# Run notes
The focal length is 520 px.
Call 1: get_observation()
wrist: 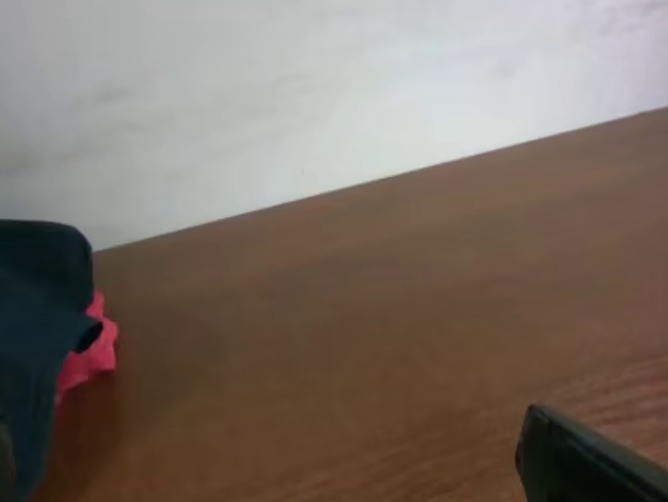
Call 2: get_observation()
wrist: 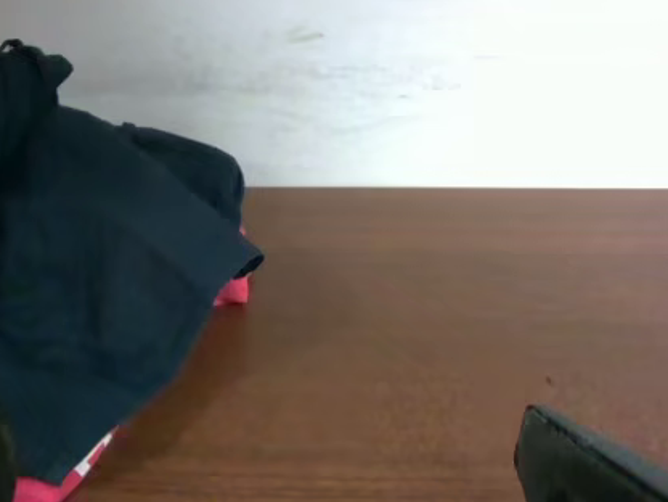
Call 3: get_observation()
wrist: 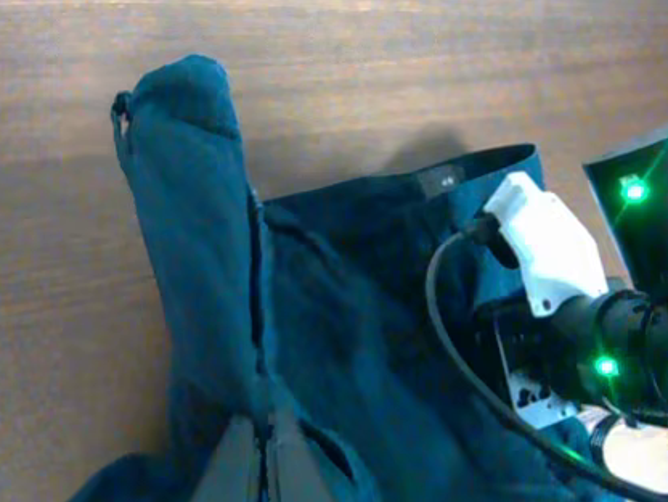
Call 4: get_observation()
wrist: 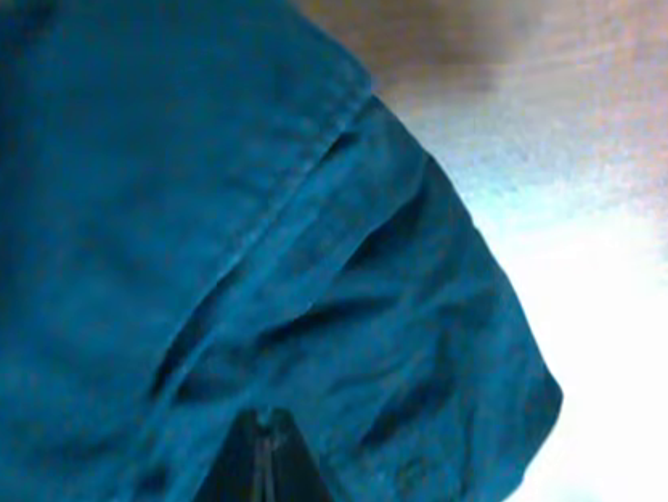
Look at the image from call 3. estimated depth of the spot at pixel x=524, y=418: 28.0 cm
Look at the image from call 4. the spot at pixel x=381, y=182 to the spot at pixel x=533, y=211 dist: 17.7 cm
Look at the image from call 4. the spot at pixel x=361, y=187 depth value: 17.1 cm
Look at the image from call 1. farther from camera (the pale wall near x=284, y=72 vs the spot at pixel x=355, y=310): the pale wall near x=284, y=72
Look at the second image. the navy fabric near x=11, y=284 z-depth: 29.2 cm
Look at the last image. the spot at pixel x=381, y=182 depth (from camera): 17.6 cm
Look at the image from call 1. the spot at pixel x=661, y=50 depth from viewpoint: 70.6 cm
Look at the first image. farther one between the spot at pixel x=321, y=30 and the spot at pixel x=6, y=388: the spot at pixel x=321, y=30
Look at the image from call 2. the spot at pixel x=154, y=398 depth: 32.8 cm
